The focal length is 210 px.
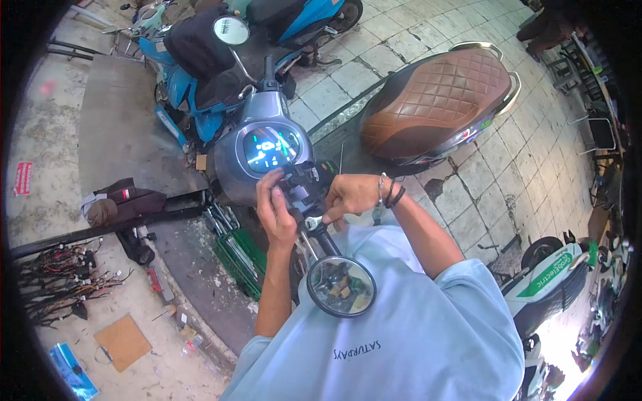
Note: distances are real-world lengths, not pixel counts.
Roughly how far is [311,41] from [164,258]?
183.5 centimetres

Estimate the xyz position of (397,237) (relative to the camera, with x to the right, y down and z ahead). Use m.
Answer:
(0.213, 0.110, 0.555)

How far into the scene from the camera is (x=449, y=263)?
1.075 ft

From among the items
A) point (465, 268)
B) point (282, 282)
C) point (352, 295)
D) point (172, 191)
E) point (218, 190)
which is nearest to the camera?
point (352, 295)

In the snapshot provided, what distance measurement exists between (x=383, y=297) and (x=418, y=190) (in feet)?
4.142

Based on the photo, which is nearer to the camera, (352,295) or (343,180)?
(352,295)

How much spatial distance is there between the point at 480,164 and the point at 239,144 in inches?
65.48

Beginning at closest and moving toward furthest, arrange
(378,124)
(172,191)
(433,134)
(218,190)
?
(378,124), (433,134), (172,191), (218,190)

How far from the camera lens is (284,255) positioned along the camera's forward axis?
40.4 centimetres

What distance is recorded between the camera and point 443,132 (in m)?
0.896

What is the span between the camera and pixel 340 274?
0.293 metres

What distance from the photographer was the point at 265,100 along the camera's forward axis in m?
0.564

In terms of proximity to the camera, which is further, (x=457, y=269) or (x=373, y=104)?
(x=373, y=104)

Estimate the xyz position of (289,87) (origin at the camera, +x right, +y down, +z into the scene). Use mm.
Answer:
(-244, -828, 1367)

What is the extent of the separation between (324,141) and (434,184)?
2.917 ft

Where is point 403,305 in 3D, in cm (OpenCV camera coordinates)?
(12.3, 16.1, 26.2)

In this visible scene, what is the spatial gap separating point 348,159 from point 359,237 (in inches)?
27.93

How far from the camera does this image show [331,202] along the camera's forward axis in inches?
16.69

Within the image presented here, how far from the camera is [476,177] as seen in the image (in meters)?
1.265

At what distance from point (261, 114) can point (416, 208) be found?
489mm

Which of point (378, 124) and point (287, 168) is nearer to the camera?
point (287, 168)

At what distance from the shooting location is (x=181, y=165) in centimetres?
161.8

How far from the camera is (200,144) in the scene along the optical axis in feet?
5.683
